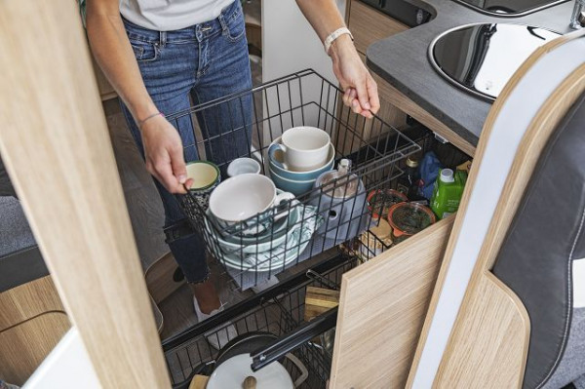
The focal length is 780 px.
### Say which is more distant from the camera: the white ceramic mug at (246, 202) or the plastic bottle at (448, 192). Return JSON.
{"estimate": "plastic bottle"}

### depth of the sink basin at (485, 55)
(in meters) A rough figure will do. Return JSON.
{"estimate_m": 1.8}

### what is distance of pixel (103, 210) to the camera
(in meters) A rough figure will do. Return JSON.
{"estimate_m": 1.0}

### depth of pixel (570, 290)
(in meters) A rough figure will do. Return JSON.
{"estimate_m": 1.3}

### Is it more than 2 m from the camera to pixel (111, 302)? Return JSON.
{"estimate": false}

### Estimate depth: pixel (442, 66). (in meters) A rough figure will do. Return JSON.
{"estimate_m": 1.7}

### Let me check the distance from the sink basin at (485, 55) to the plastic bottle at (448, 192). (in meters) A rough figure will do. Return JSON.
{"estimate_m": 0.4}

